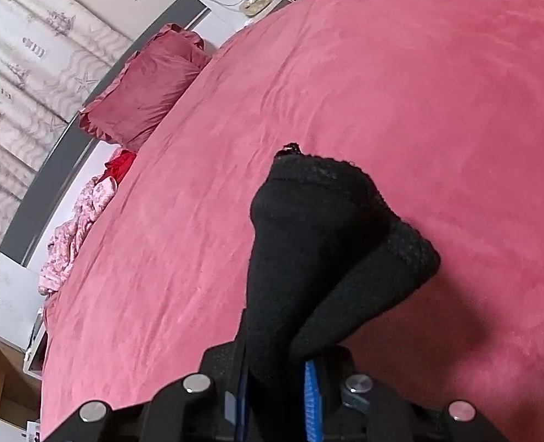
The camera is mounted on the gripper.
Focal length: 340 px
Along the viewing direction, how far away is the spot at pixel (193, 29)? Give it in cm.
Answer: 165.6 cm
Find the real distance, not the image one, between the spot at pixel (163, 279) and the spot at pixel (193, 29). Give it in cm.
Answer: 165.0 cm
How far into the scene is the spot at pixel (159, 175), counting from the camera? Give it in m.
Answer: 0.942 m
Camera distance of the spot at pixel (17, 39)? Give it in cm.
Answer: 125.6 cm
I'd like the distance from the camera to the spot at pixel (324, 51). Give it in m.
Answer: 0.615 m
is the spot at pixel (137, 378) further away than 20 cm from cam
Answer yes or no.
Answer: yes
